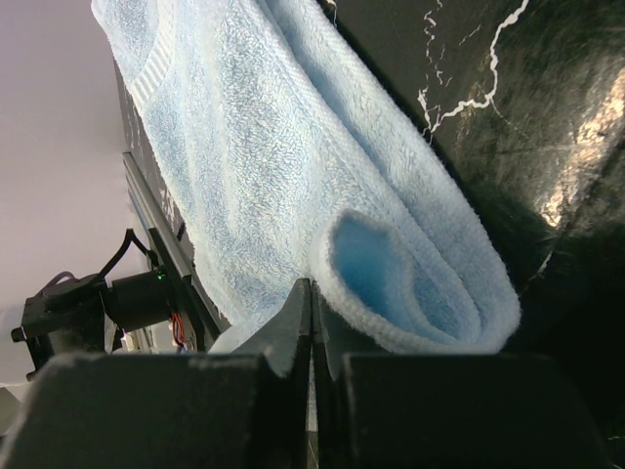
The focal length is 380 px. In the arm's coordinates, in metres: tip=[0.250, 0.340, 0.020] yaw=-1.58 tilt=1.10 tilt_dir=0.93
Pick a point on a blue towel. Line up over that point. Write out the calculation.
Blue towel: at (298, 175)
Going straight down, the gripper lands at: (328, 283)
Gap right in the picture: about -0.007 m
Gap up in the picture: about 0.043 m
Picture right, in the arm's axes = (cos(yaw), sin(yaw)) = (cos(-1.58), sin(-1.58)) = (-0.009, -1.000)
Picture up, in the arm's axes = (-sin(yaw), cos(yaw)) = (1.000, -0.009)
Move = gap right * picture right + gap up * picture up = -0.007 * (-0.009, -1.000) + 0.043 * (1.000, -0.009) = (0.043, 0.007) m
Target = tip + move = (0.250, 0.340) + (0.043, 0.007) = (0.293, 0.347) m
Distance to move = sqrt(0.043^2 + 0.007^2) = 0.044 m
Lined up to begin with (within 0.02 m)? 0.044 >= 0.02, so no
